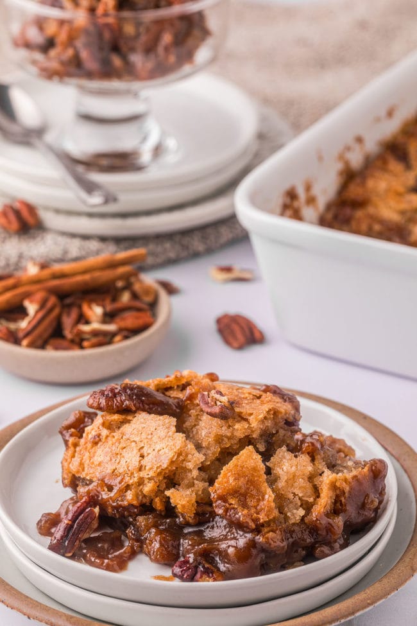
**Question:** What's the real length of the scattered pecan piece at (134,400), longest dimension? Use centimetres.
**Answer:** Approximately 3.7 cm

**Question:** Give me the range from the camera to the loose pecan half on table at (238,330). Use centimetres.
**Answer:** Approximately 72.5 cm

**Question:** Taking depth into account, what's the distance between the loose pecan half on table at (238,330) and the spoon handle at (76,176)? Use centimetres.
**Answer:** Approximately 14.0 cm

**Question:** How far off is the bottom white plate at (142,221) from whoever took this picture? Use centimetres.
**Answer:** Approximately 79.0 cm

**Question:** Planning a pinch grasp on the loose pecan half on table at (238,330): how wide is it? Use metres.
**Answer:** Approximately 0.017 m

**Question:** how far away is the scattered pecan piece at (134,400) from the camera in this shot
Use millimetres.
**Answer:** Approximately 552 mm

